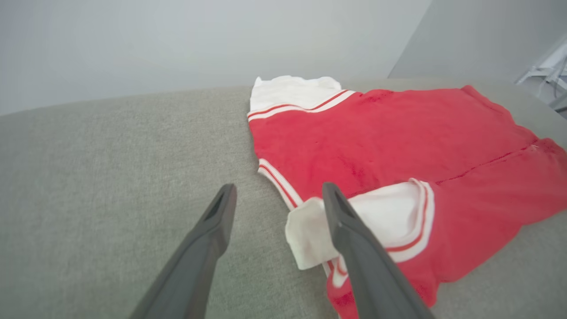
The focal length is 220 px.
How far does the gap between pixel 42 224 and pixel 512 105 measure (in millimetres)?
705

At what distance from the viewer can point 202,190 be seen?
198 mm

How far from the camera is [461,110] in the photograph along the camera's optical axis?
1.147ft

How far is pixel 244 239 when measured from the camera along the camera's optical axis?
0.579 feet

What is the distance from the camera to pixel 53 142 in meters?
0.216

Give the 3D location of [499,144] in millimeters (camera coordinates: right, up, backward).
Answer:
(313, 13, -300)

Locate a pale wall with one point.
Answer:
(199, 40)

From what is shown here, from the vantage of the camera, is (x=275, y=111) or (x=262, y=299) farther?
(x=275, y=111)

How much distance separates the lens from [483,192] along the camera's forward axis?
23.5 cm

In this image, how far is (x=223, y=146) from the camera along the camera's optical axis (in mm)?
234

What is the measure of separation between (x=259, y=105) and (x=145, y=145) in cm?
13.8

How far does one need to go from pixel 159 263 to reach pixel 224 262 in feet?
0.155

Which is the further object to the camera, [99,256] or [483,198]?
[483,198]

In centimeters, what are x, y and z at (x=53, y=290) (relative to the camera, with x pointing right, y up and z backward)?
(-15.9, -9.5, -14.1)

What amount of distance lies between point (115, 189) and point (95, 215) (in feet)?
0.083

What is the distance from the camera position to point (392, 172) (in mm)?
242

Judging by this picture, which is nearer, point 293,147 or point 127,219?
point 127,219

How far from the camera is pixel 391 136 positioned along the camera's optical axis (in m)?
0.285
